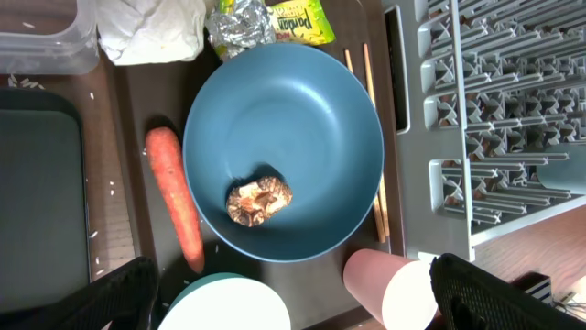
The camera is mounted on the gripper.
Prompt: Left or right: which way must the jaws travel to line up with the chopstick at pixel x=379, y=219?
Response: right

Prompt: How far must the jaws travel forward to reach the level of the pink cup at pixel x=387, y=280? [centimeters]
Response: 13.5

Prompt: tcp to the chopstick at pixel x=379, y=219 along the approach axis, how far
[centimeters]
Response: 23.3

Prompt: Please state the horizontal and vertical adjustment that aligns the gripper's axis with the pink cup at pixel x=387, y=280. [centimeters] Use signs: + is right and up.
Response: [8.9, -15.0]

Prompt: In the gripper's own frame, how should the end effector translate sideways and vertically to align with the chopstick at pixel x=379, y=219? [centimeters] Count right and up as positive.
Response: [10.5, -15.2]

